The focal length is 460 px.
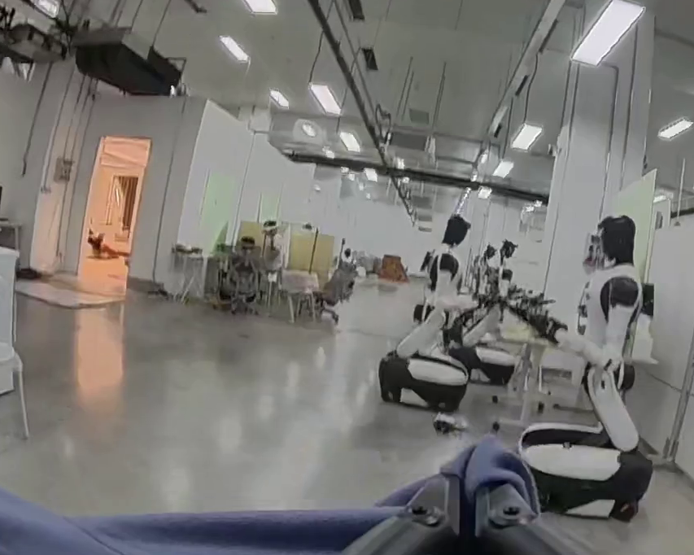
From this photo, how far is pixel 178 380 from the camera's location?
351.4 cm

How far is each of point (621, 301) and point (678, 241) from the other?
1.678 m

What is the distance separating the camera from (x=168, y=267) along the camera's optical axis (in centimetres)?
704.7

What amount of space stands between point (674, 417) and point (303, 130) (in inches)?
310.38

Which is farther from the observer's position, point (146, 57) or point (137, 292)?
point (137, 292)

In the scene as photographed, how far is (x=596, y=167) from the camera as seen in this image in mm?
5241

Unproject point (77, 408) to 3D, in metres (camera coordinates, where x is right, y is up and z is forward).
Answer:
(-1.714, -0.764, 2.559)

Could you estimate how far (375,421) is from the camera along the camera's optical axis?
3265 millimetres

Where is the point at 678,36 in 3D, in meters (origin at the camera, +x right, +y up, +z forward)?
(4.683, 3.757, 5.053)

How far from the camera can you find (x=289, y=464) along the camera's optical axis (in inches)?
94.96

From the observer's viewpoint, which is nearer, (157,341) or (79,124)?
(157,341)

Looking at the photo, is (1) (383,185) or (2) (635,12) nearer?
(2) (635,12)

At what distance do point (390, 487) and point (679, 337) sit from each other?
2258mm

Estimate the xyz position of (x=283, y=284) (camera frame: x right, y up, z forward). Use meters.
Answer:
(-0.966, -0.100, 7.032)

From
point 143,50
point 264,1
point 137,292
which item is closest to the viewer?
point 264,1

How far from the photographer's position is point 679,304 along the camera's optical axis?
8.946 feet

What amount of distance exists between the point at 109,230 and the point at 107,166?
3.722ft

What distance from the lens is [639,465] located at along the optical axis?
184.0cm

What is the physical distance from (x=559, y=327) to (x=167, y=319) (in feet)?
16.012

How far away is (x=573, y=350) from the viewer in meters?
1.879

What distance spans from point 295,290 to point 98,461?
16.588 feet

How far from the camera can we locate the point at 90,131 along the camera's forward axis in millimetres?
7255

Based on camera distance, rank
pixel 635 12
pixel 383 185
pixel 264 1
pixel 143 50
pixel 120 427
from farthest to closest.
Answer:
pixel 383 185
pixel 143 50
pixel 264 1
pixel 635 12
pixel 120 427
